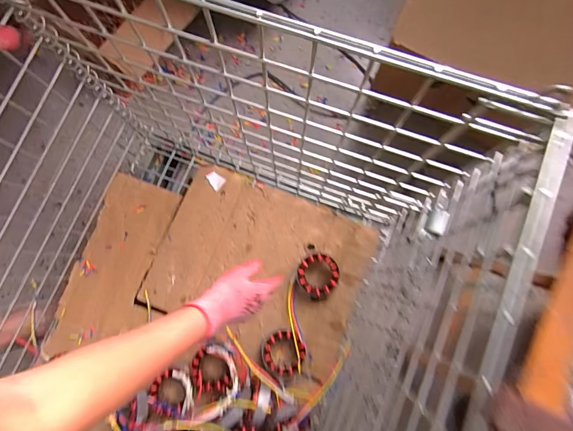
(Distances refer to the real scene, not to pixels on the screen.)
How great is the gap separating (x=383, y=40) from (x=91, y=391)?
1051mm

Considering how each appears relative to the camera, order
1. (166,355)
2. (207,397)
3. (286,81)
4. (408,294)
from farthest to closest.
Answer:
1. (286,81)
2. (207,397)
3. (408,294)
4. (166,355)

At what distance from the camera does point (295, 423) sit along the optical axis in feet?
1.98

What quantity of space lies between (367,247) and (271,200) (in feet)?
0.75

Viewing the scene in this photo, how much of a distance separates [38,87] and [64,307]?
0.45 meters

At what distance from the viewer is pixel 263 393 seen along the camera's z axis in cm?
63.3

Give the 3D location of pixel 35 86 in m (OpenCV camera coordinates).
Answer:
(-0.352, -0.182, 0.484)

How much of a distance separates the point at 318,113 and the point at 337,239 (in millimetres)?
379

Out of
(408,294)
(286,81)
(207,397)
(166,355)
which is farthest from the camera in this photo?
(286,81)

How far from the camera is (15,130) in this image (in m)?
0.48

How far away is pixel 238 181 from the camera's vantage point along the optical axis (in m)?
0.77

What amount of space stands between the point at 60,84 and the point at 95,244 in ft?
1.15

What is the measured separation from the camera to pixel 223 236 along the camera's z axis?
2.468ft

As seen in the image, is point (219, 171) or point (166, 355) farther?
point (219, 171)

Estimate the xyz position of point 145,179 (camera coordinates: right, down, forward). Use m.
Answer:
(-0.323, -0.082, 0.788)

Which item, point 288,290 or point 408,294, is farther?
point 288,290

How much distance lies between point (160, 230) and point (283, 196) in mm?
280

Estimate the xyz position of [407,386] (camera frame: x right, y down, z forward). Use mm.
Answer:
(134, 189, 382)

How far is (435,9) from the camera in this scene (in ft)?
1.83

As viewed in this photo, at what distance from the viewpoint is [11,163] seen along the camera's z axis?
0.49 m

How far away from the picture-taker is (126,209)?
0.75 meters

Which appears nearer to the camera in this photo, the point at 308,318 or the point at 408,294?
the point at 408,294

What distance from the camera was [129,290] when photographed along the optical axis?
730 millimetres
